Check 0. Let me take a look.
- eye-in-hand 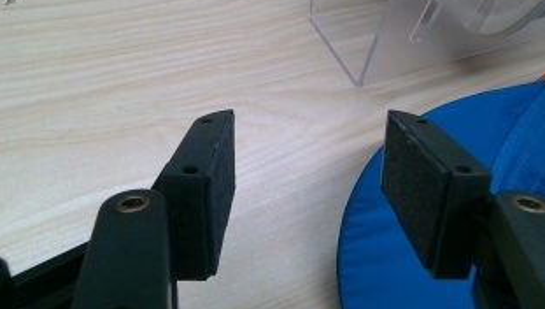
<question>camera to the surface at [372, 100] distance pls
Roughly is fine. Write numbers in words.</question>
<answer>two hundred twelve millimetres</answer>
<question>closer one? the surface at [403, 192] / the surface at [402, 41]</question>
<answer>the surface at [403, 192]</answer>
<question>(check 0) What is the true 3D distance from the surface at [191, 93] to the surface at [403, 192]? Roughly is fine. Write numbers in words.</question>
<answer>one hundred forty millimetres</answer>
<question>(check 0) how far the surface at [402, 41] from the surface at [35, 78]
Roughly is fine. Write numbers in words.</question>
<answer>one hundred ninety-three millimetres</answer>
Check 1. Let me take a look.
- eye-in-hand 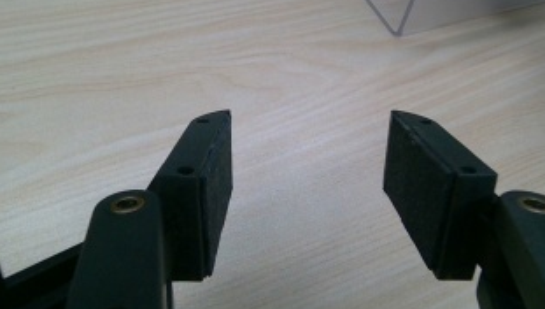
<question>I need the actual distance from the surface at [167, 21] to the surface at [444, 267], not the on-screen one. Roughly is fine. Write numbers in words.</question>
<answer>one hundred eighty-two millimetres</answer>
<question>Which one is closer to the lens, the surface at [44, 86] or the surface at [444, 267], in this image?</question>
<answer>the surface at [444, 267]</answer>
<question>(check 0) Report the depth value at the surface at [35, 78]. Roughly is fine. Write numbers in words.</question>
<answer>two hundred one millimetres</answer>
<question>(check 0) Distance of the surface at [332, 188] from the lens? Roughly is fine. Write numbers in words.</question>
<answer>one hundred seventy-nine millimetres</answer>
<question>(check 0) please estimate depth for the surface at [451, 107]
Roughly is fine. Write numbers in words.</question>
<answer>one hundred fifty-three millimetres</answer>
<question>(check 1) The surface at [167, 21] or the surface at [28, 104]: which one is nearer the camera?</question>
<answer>the surface at [28, 104]</answer>
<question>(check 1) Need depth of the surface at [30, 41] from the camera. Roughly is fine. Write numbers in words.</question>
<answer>one hundred ninety-two millimetres</answer>
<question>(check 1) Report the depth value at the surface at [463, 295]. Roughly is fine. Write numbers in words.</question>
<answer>one hundred thirty-nine millimetres</answer>
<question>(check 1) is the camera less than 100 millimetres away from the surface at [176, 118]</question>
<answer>nope</answer>
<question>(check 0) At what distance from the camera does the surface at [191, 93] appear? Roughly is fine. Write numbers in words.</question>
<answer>two hundred four millimetres</answer>
